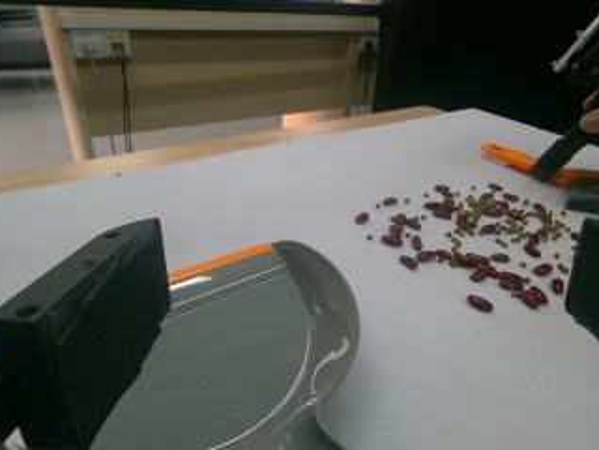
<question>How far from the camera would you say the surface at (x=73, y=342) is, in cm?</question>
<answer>6.2</answer>
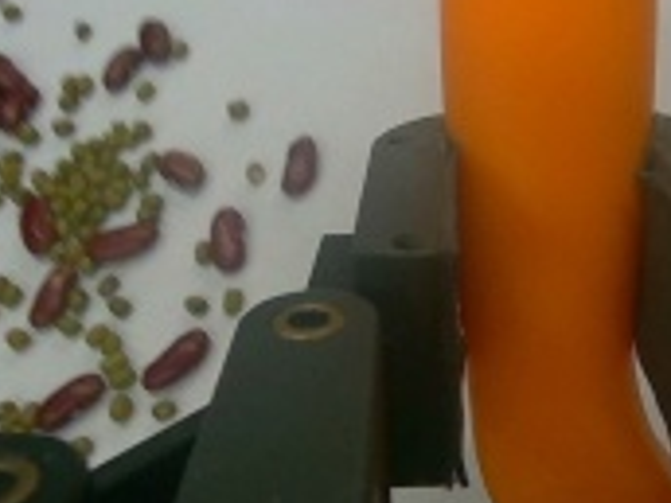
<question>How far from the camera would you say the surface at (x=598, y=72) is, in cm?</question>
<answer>8.2</answer>
